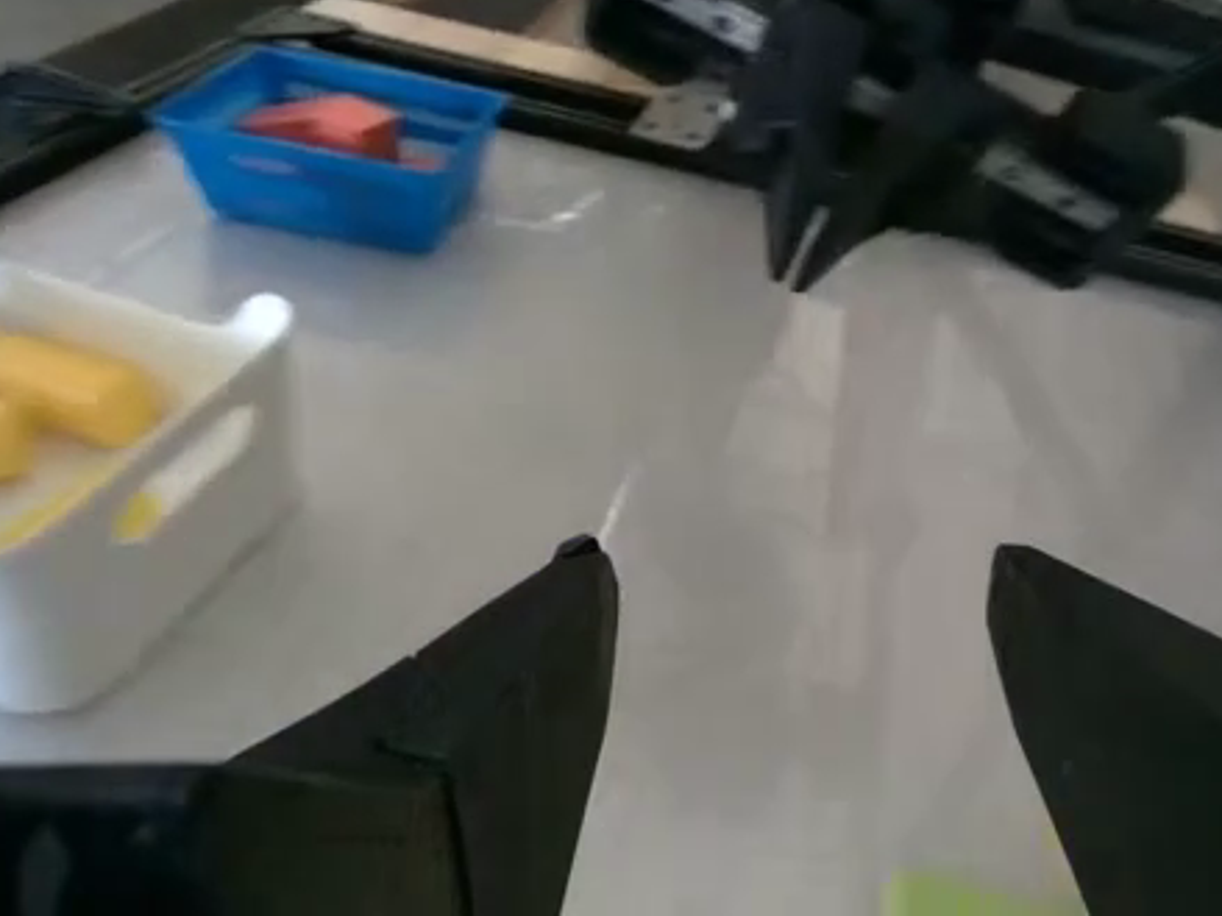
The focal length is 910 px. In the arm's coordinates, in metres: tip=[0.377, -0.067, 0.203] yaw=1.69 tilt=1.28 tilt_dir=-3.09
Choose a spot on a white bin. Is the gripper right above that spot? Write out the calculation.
White bin: pixel (23, 625)
Spot straight below the gripper: below the image
Gap right in the image ≈ -0.181 m
Gap up in the image ≈ 0.090 m
Image right, in the arm's axes = (cos(yaw), sin(yaw)) = (cos(1.69), sin(1.69)) = (-0.119, 0.993)
Image up, in the arm's axes = (-sin(yaw), cos(yaw)) = (-0.993, -0.119)
Move = gap right · image right + gap up · image up = -0.181 · (-0.119, 0.993) + 0.090 · (-0.993, -0.119) = (-0.068, -0.190) m
Target = tip + move = (0.377, -0.067) + (-0.068, -0.190) = (0.309, -0.257) m
Distance to move = √((-0.068)² + (-0.190)²) = 0.202 m
Lined up (within 0.02 m)? 0.202 ≥ 0.02, so no
